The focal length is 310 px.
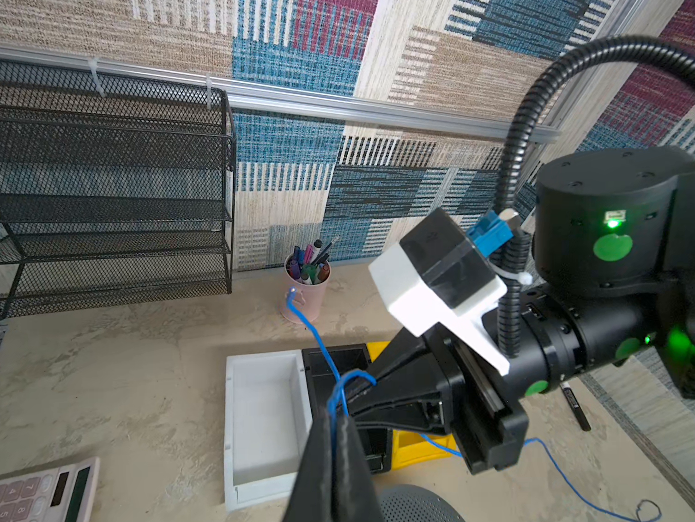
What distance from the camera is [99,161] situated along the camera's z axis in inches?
17.69

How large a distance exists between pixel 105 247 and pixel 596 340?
2.263 ft

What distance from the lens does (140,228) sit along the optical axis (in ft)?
1.818

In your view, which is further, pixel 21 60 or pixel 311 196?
pixel 311 196

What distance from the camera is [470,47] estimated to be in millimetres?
592

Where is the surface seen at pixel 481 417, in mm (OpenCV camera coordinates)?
(75, 82, 177)

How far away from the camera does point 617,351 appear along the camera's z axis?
0.195m

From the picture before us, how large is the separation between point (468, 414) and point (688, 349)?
0.118 metres

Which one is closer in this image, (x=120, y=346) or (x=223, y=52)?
(x=223, y=52)

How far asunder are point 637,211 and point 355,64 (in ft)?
1.633

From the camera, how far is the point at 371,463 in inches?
18.76

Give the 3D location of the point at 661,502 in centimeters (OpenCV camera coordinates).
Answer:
(58.7, 42.1, 60.7)

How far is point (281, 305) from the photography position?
0.661m

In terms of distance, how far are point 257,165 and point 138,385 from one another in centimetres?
41.1

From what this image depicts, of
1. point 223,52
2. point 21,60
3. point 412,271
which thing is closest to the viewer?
point 412,271

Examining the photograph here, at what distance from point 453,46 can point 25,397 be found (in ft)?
2.917

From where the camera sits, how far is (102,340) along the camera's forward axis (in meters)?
0.531

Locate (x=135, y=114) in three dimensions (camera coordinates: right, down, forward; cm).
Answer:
(-29.6, -19.0, 42.0)

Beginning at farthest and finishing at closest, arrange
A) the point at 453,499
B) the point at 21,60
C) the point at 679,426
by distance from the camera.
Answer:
1. the point at 679,426
2. the point at 453,499
3. the point at 21,60

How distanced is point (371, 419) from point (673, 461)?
0.861 meters

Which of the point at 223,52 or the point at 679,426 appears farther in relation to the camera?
the point at 679,426

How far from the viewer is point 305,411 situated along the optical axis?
0.466 meters

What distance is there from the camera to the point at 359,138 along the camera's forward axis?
0.643 metres
